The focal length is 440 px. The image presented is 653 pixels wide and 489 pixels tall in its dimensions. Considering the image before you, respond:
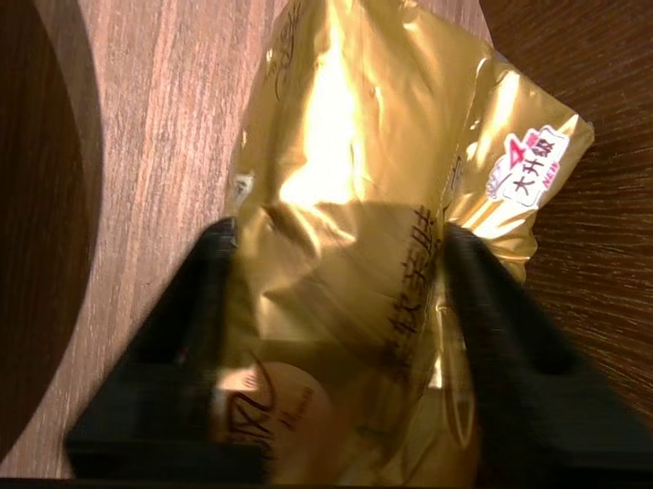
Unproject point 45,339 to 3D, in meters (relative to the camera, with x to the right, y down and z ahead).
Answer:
(-0.105, 0.035, 0.158)

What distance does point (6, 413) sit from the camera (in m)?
0.156

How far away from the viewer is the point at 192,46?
164 millimetres

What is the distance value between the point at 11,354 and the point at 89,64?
4.38 inches

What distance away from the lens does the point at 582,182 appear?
0.494 ft

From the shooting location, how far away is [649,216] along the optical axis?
0.415ft

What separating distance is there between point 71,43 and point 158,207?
0.067 m

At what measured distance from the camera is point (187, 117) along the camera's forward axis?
0.164 meters

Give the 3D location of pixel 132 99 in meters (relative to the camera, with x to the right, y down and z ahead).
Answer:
(-0.073, -0.054, 0.161)

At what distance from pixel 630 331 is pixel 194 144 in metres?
0.154

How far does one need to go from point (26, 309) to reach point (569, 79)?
209mm

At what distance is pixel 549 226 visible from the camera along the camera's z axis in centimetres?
16.5

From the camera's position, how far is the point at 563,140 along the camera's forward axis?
0.121m

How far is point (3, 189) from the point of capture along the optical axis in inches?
6.00

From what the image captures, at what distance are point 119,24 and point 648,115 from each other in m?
0.176

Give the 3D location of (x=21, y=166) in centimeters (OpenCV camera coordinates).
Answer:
(-11.1, -2.8, 15.4)

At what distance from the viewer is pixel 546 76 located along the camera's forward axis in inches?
6.39
